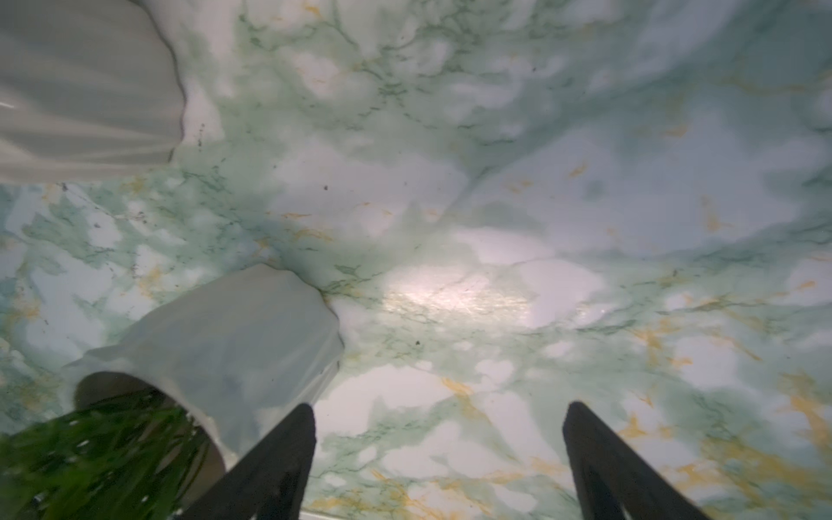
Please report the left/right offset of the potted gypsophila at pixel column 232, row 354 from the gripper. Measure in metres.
Left: 0.089 meters.

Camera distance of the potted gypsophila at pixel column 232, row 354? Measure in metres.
0.127 meters.

